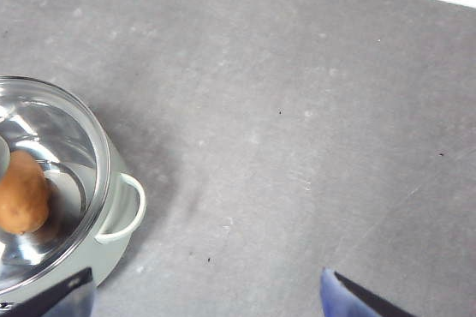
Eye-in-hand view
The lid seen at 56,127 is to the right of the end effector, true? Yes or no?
No
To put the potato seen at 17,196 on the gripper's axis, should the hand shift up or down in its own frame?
down
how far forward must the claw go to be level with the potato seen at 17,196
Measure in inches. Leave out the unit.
10.4
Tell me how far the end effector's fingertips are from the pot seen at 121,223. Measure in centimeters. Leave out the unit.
27.9
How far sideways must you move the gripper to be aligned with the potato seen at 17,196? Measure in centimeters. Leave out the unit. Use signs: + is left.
19.9
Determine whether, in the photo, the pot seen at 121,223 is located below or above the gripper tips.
Above
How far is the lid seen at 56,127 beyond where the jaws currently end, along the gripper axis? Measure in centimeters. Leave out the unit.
32.5
